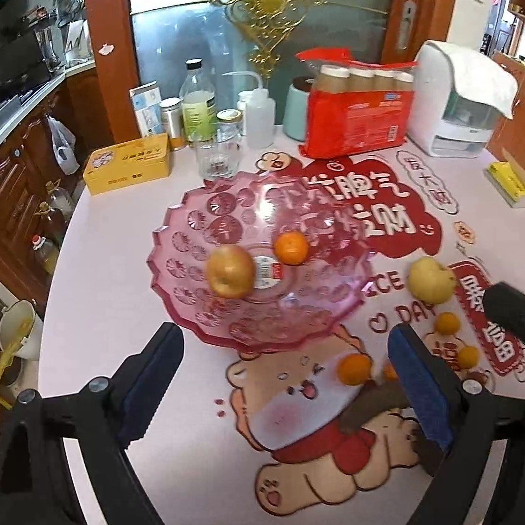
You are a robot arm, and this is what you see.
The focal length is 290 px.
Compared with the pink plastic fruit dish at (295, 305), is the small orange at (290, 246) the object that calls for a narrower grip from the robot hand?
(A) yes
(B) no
(A) yes
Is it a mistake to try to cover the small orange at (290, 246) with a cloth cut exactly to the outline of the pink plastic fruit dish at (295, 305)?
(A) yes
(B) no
(B) no
